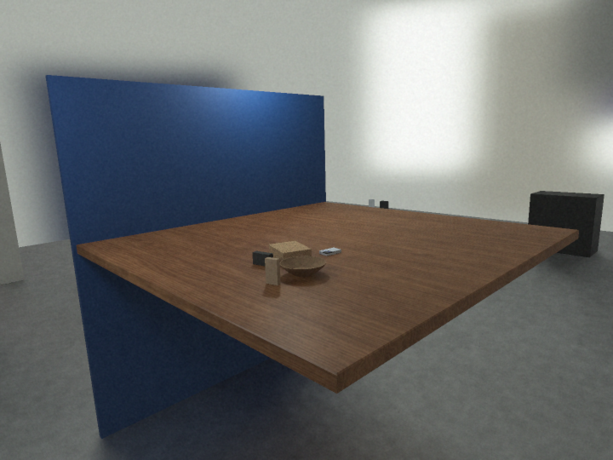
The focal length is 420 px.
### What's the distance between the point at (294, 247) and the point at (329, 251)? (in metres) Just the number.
0.10

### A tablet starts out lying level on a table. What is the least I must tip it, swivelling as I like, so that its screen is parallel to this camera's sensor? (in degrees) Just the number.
78

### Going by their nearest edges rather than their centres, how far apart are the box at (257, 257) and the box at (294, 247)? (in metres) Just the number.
0.02

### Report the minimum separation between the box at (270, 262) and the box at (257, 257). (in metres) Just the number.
0.11

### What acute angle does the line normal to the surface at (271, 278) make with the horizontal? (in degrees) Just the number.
0

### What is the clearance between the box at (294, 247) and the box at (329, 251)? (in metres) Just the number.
0.05

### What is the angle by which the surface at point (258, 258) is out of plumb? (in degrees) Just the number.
1

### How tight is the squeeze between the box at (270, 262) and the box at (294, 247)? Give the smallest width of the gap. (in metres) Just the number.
0.12

